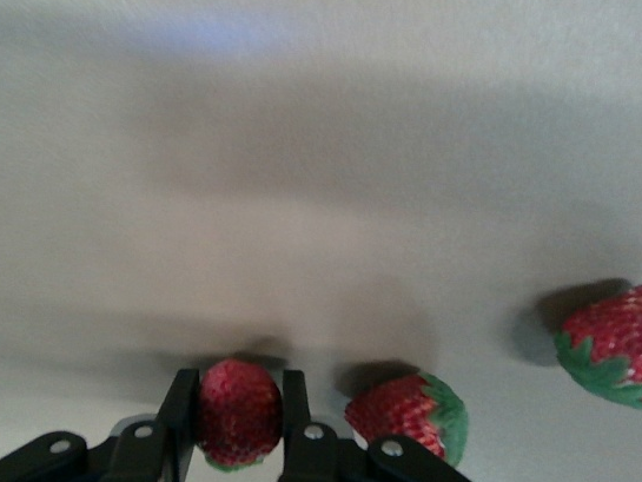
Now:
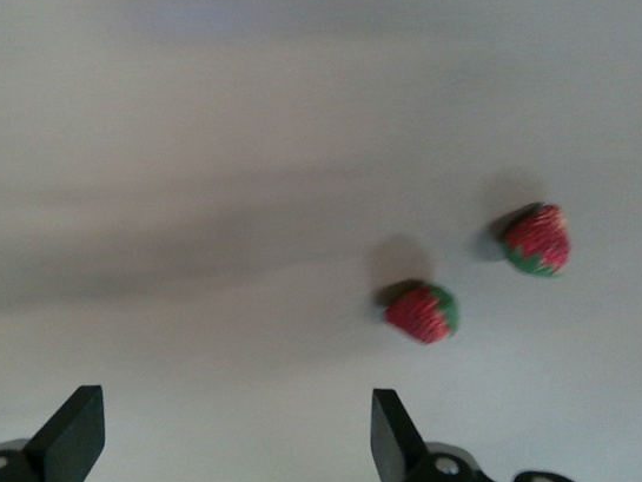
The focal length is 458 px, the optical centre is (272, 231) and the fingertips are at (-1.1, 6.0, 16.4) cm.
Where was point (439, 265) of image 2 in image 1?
[448, 349]
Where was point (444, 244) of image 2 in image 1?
[461, 314]
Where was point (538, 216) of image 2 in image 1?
[627, 297]
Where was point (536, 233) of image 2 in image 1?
[619, 323]
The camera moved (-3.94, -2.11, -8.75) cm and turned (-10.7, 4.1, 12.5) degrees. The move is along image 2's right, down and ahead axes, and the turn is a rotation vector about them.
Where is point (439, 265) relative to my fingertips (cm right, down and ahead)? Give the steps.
In image 1: (448, 349)
Lens distortion: small
Without the rotation = (448, 349) rotated by (10.7, -4.1, -12.5) degrees = (419, 225)
Disparity in y = 225 - 265 = -40 px
Pixels from centre = 225 - 231 = -6 px
Depth = (focal length * move down - pixels from centre * move ahead) / disparity = (458 * (-2.11) - (-6) * (-8.75)) / (-40) = (-966.38 - 52.5) / (-40) = -1018.88 / (-40) = 25.5 cm
Right of the camera = (x - centre x) * depth / focal length = (439 - 272) * 25.5 / 458 = 9.3 cm
Down from the camera = (y - centre y) * depth / focal length = (265 - 231) * 25.5 / 458 = 1.9 cm
From the fingertips = (right, down, depth) - fingertips = (9.3, 1.9, 25.5) - (-1.1, 6.0, 16.4) = (10.4, -4.1, 9.1) cm
Between the fingers? no
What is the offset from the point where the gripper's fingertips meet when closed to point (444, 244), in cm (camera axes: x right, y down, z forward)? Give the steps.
In image 1: (461, 314)
Lens distortion: small
Without the rotation = (461, 314) rotated by (10.7, -4.1, -12.5) degrees = (426, 189)
Disparity in y = 189 - 244 = -55 px
Pixels from centre = 189 - 231 = -42 px
Depth = (focal length * move down - pixels from centre * move ahead) / disparity = (458 * (-2.11) - (-42) * (-8.75)) / (-55) = (-966.38 - 367.5) / (-55) = -1333.88 / (-55) = 24.3 cm
Right of the camera = (x - centre x) * depth / focal length = (444 - 272) * 24.3 / 458 = 9.1 cm
Down from the camera = (y - centre y) * depth / focal length = (244 - 231) * 24.3 / 458 = 0.7 cm
From the fingertips = (right, down, depth) - fingertips = (9.1, 0.7, 24.3) - (-1.1, 6.0, 16.4) = (10.2, -5.3, 7.9) cm
Between the fingers? no
